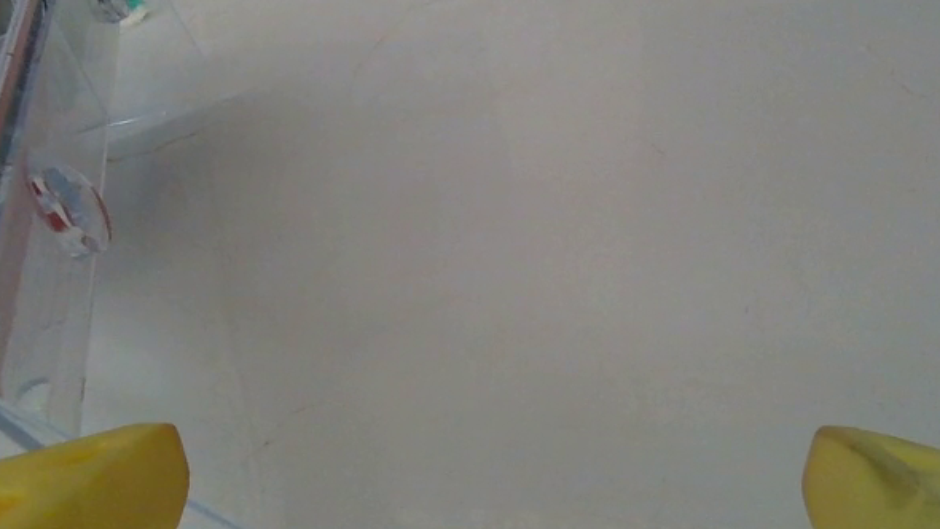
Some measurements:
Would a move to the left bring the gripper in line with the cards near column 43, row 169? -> Yes.
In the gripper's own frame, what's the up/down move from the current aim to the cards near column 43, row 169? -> Up: 2.0 centimetres.
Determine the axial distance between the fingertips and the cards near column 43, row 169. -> 6.6 centimetres.
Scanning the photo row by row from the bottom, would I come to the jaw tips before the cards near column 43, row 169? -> Yes.
